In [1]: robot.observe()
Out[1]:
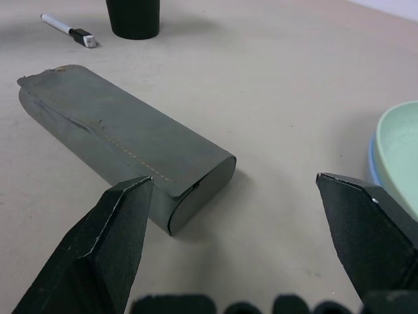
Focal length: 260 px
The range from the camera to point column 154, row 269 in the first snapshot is 121 millimeters.
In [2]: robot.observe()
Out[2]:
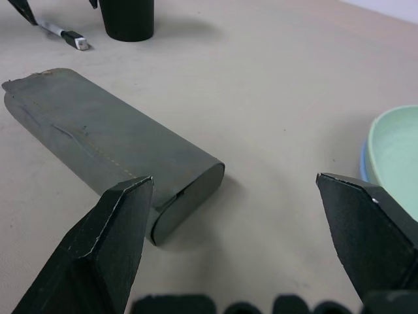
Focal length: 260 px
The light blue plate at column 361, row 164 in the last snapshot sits 164 millimeters from the camera.
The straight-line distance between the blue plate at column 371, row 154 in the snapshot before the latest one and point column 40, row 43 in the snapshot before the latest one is 319 millimeters.
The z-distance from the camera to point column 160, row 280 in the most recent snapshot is 118 millimeters.
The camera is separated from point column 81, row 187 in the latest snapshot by 151 millimeters.
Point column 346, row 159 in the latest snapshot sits 187 millimeters from the camera.
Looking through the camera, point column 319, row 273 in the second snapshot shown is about 127 millimeters away.
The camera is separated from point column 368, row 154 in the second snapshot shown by 154 millimeters.
